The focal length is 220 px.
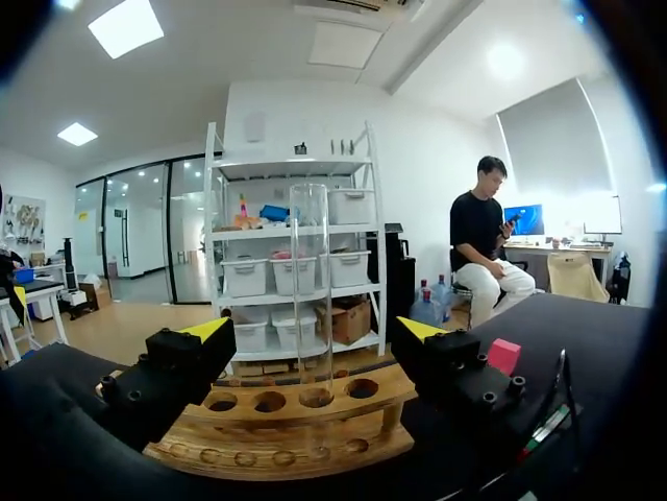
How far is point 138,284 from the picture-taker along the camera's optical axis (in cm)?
291.6

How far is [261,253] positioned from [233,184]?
631 mm

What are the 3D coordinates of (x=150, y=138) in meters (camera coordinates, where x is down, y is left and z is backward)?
(-1.611, 2.608, -2.356)

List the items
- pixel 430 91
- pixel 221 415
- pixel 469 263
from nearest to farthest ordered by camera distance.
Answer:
1. pixel 221 415
2. pixel 469 263
3. pixel 430 91

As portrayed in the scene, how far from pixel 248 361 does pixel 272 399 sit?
1.605 meters

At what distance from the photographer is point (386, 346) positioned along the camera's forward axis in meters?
1.605

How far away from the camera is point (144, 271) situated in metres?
2.893

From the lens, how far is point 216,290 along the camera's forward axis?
1258mm

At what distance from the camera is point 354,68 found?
163.9 centimetres

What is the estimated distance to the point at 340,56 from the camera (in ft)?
4.831

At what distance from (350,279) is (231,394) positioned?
1.382 m

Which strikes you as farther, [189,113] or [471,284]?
[189,113]

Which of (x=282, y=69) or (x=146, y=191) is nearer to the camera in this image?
(x=282, y=69)

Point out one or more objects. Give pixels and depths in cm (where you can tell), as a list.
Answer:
- rack (282, 428): 9.1 cm
- tube (311, 271)

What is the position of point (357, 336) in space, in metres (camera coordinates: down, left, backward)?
(0.683, -0.277, -1.490)

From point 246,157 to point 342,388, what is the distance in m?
1.953

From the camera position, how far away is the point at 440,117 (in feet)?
6.756

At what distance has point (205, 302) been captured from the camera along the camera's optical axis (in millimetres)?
2936
